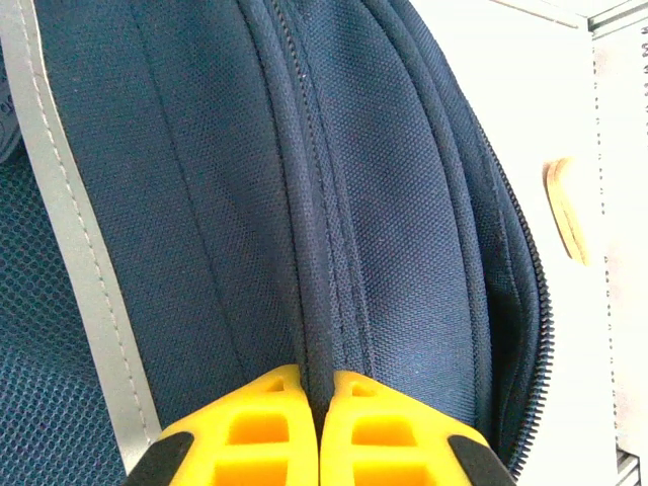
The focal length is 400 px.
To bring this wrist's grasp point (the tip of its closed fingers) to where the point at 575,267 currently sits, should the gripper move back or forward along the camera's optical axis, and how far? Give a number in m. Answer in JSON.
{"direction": "forward", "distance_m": 0.481}

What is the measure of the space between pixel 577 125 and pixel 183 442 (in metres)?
0.689

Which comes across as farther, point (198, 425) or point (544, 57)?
point (544, 57)

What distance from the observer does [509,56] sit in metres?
0.491

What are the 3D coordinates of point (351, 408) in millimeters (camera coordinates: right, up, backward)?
(6, -29, -72)

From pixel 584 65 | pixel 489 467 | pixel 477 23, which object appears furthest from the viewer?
pixel 584 65

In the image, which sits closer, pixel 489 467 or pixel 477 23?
pixel 489 467

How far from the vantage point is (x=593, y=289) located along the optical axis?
1.984ft

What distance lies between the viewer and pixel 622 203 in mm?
655

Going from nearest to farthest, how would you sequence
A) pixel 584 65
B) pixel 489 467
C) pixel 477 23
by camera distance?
pixel 489 467 < pixel 477 23 < pixel 584 65

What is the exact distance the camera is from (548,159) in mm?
537

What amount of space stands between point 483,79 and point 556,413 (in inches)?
17.96

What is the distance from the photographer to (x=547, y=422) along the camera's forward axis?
53.4 centimetres

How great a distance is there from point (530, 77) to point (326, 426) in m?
0.584

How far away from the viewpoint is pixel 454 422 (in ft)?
0.223

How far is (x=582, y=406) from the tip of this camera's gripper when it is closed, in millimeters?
662

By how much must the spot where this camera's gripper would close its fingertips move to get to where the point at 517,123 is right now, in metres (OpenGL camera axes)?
(0.253, 0.190, -0.406)

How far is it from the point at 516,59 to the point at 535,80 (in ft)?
0.149

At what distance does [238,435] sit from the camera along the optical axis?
0.233 ft

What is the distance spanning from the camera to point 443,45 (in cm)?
42.8

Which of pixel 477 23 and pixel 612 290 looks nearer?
pixel 477 23

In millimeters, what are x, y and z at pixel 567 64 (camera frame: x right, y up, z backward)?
(359, 262, -566)

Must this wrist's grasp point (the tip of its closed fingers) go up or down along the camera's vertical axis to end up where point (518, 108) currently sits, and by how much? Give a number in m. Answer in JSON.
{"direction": "up", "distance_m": 0.209}

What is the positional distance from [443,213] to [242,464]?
0.078 metres

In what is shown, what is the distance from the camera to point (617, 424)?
696 millimetres

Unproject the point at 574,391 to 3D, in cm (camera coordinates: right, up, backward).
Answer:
(37.4, -21.1, -57.3)

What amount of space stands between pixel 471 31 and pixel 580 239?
0.305 metres
